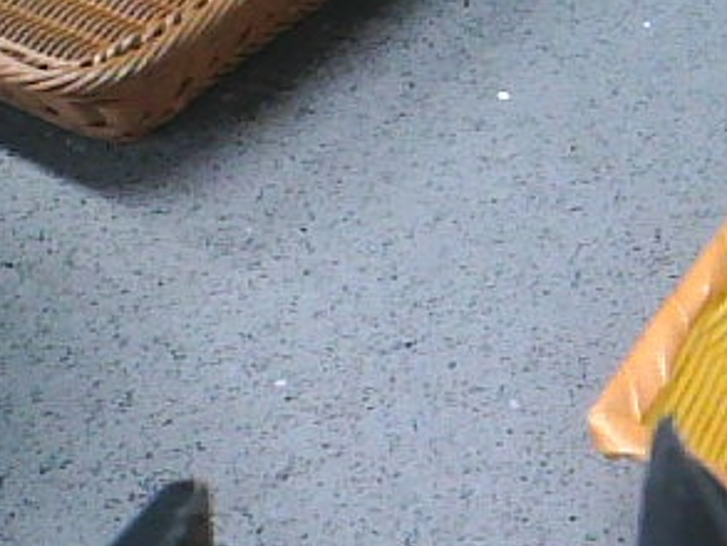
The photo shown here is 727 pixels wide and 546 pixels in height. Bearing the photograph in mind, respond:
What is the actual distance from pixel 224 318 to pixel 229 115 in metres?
0.120

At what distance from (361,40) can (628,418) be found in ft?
0.970

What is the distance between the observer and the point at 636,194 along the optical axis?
0.477 meters

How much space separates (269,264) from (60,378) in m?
0.086

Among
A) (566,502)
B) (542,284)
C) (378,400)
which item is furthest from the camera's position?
(542,284)

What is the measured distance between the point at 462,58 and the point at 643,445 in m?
0.280

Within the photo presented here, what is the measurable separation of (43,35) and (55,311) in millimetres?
165

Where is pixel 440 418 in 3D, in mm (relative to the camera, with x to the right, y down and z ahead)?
(26, 48, 407)

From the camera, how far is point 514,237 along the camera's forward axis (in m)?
0.465

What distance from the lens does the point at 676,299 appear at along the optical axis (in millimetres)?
345

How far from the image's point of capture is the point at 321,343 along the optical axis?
43.4cm

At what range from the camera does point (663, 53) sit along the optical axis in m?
0.542

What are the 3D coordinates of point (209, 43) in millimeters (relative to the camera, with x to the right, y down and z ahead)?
(-62, -93, 494)

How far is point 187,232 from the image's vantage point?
0.481m

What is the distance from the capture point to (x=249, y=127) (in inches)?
20.60

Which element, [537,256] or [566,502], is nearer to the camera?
[566,502]

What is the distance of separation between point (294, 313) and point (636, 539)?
348 millimetres

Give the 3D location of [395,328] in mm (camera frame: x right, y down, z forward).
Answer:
(12, 20, 436)

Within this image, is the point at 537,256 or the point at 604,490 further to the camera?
the point at 537,256

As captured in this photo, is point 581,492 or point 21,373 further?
point 21,373

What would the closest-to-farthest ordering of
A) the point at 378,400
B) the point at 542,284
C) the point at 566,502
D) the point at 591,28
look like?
the point at 566,502 → the point at 378,400 → the point at 542,284 → the point at 591,28

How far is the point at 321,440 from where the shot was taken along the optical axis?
40.4 centimetres

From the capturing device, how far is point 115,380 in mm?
429
